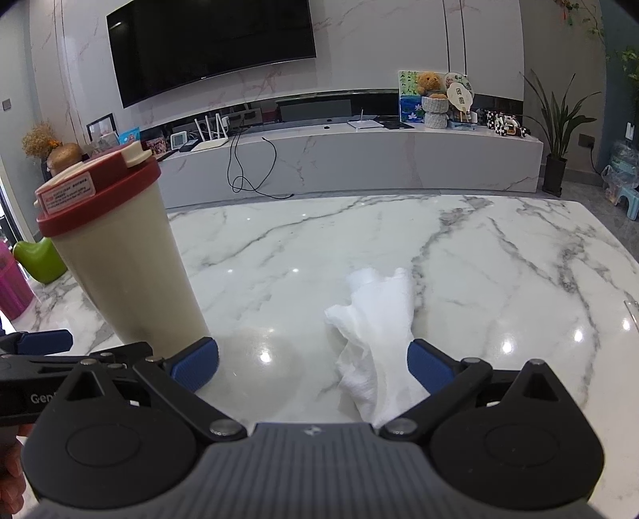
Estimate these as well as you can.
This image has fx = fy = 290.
Of the low TV console at (360, 160) and the crumpled white tissue at (380, 319), the one sitting further away is the low TV console.
The picture puts the cup at (124, 260) at a depth of 140 millimetres.
The depth of the surface at (392, 328) is 199 millimetres.
The real-world distance between the cup at (124, 260) and the low TV console at (360, 160) is approximately 1320 millimetres.
The crumpled white tissue at (380, 319) and the surface at (418, 66) sit about 1522 millimetres from each other.
The picture puts the surface at (364, 72) at a depth of 1256 millimetres.
The surface at (457, 335) appears at a camera distance of 230 millimetres.
The surface at (532, 302) sits 242 millimetres from the camera.
